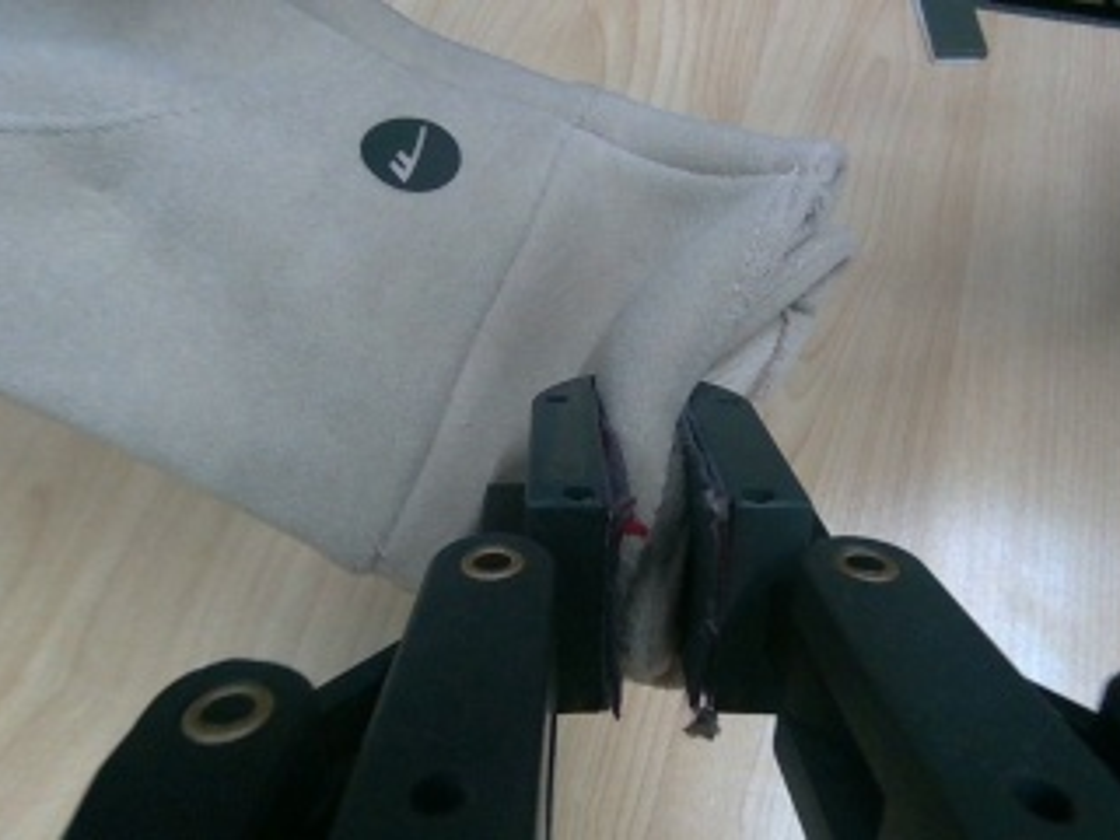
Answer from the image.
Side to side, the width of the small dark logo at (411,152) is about 2.2 cm.
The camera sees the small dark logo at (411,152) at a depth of 17.0 cm.
